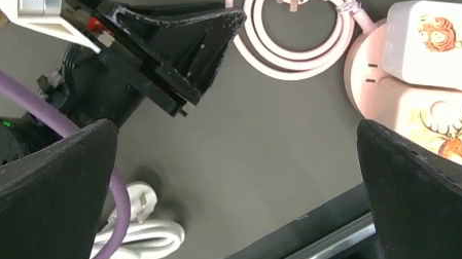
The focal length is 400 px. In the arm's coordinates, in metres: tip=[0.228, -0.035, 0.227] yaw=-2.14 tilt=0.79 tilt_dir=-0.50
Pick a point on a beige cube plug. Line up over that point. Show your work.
Beige cube plug: pixel (434, 117)
Where the gripper would land: (255, 73)
Gap right in the picture: about 0.125 m
Gap up in the picture: about -0.020 m
Picture right, in the arm's axes = (cos(yaw), sin(yaw)) = (cos(-2.14), sin(-2.14)) = (-0.539, -0.842)
Picture up, in the arm's axes = (-sin(yaw), cos(yaw)) = (0.842, -0.539)
Move = gap right * picture right + gap up * picture up = 0.125 * (-0.539, -0.842) + (-0.020) * (0.842, -0.539) = (-0.084, -0.094) m
Target = tip + move = (0.228, -0.035) + (-0.084, -0.094) = (0.144, -0.129) m
Distance to move = sqrt((-0.084)^2 + (-0.094)^2) = 0.126 m
Lined up already (within 0.02 m)? 0.126 >= 0.02, so no
